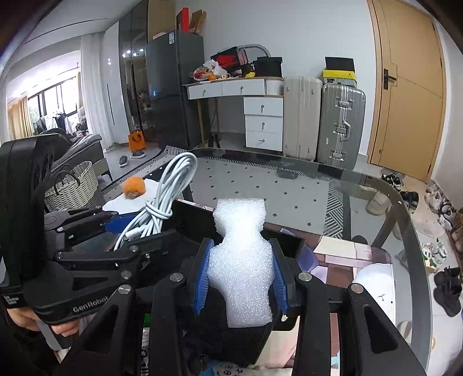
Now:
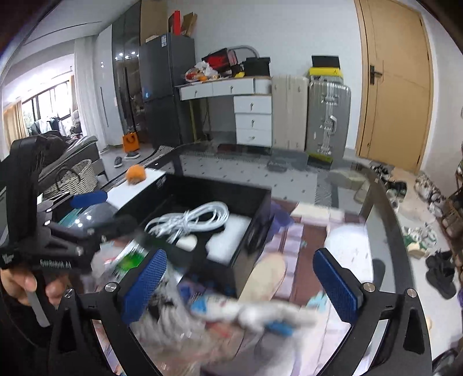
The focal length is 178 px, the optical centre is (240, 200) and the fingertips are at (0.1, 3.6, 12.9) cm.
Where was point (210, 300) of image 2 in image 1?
[220, 372]
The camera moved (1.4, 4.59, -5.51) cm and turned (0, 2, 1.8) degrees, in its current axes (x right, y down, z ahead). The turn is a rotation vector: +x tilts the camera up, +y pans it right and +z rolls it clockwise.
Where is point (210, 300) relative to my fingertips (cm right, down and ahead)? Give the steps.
In image 1: (220, 372)
Lens distortion: too large to triangulate
Depth: about 14.6 cm
Right of the camera: about -2.8 cm
Down from the camera: about 9.4 cm
Offset = (right, down, depth) - fingertips = (-2.8, 9.4, 14.6) - (0.1, 3.6, 12.9) = (-2.9, 5.8, 1.7) cm
Between the fingers? no
